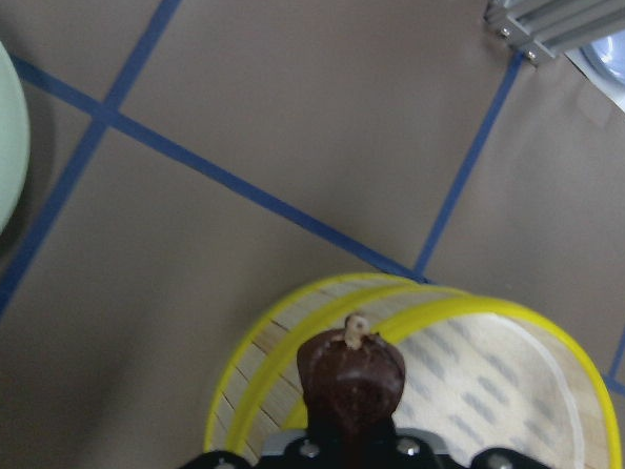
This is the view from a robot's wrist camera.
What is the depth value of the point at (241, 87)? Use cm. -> 31.9 centimetres
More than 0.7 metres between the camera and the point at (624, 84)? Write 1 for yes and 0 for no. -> 0
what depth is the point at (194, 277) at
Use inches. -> 12.2 inches
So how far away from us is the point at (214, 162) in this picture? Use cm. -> 31.3 centimetres
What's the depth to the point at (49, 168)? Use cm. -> 27.7 centimetres
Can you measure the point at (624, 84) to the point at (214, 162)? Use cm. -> 39.6 centimetres
